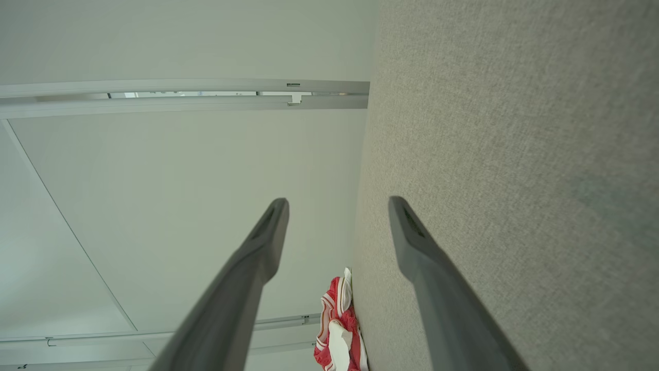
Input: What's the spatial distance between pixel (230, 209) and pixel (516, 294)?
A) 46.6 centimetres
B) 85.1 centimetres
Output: B) 85.1 centimetres
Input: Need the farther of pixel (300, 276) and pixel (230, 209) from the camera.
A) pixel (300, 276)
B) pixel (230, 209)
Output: A) pixel (300, 276)
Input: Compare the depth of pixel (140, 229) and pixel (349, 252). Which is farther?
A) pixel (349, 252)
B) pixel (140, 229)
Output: A) pixel (349, 252)
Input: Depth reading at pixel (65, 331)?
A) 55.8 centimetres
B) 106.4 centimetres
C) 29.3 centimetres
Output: B) 106.4 centimetres
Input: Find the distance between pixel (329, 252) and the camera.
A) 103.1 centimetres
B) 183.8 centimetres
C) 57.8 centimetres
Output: A) 103.1 centimetres
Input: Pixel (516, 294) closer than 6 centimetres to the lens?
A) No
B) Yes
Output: A) No
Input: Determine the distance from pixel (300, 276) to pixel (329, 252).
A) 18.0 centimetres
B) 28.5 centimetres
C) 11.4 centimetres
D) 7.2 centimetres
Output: A) 18.0 centimetres
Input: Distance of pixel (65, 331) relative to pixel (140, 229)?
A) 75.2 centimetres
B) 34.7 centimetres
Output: A) 75.2 centimetres
